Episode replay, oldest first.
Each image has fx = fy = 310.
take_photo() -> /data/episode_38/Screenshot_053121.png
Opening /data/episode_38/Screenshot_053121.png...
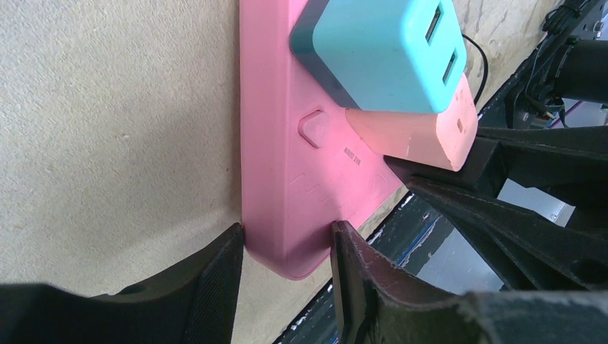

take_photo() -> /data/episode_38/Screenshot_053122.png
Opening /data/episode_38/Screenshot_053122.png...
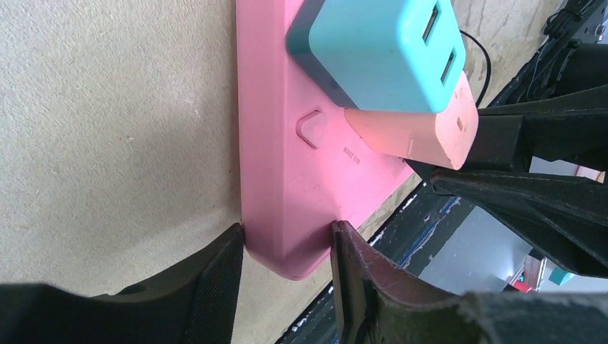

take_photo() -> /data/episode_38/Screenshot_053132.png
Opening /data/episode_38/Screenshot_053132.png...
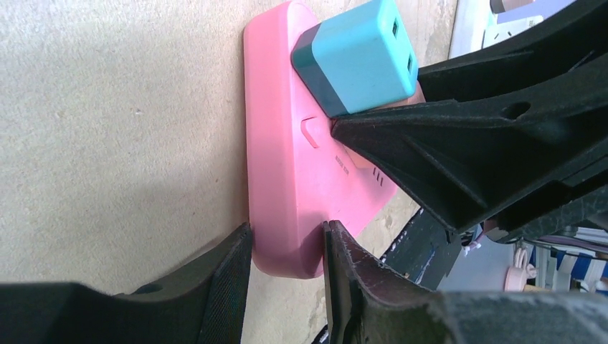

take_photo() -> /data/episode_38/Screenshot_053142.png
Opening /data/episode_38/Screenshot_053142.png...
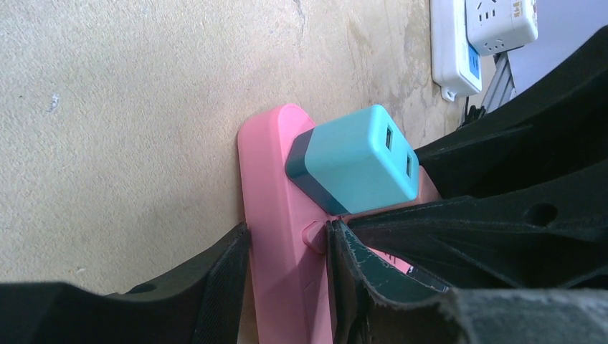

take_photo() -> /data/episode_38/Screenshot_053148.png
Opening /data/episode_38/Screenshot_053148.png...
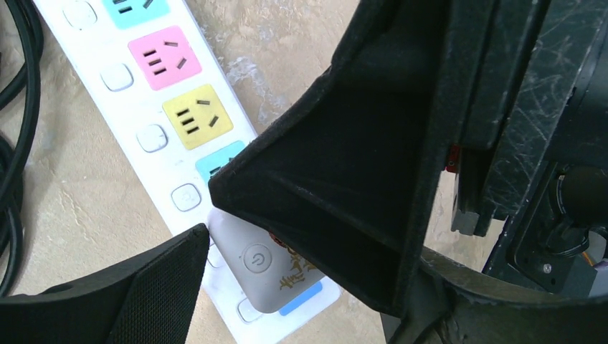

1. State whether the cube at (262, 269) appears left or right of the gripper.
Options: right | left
left
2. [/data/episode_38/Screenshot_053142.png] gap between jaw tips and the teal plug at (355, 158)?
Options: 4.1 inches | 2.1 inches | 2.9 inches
2.1 inches
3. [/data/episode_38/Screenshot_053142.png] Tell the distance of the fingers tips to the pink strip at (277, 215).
0.6 inches
